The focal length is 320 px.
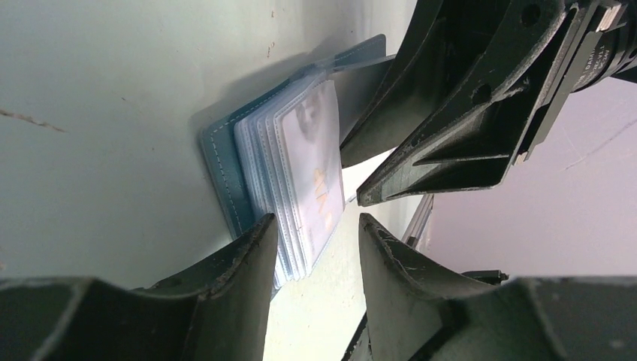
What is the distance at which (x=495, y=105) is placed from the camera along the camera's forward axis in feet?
0.518

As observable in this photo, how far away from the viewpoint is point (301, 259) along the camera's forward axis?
16.2 centimetres

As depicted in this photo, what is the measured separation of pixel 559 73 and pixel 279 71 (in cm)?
12.2

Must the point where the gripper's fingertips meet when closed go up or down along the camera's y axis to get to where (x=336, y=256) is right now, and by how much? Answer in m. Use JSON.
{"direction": "down", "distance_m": 0.042}

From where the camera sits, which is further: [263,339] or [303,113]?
[303,113]

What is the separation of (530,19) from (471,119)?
1.72 inches

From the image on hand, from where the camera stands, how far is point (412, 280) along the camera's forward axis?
7.3 centimetres

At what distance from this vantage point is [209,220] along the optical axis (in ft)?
0.418

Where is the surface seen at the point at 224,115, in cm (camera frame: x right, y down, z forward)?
(-3.7, -2.6, 12.6)

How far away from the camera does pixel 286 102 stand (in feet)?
0.440

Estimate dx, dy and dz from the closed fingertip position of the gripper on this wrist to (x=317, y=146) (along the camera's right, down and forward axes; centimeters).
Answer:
(0.0, -3.5, 0.9)

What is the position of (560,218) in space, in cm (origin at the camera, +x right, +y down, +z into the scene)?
(46.7, 7.1, 62.2)

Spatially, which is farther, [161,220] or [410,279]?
[161,220]

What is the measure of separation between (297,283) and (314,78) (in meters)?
0.124

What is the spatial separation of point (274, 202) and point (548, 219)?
0.683 metres

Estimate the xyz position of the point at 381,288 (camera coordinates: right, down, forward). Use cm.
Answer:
(1.7, 2.9, 8.9)

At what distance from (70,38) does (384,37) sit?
0.224m

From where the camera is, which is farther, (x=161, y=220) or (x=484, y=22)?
(x=484, y=22)

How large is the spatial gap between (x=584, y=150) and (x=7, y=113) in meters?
0.723

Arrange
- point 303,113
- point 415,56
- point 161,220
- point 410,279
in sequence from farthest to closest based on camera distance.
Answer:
1. point 415,56
2. point 303,113
3. point 161,220
4. point 410,279

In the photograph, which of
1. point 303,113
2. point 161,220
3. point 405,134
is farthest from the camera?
point 405,134

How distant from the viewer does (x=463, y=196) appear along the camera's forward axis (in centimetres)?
69.7

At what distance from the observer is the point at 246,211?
0.142m

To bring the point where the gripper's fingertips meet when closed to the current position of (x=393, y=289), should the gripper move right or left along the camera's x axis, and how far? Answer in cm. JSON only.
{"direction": "right", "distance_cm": 1.9}

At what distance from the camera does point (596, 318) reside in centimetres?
3.1

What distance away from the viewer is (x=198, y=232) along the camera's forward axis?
12.3 centimetres

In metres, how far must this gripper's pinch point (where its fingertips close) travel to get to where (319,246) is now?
0.032
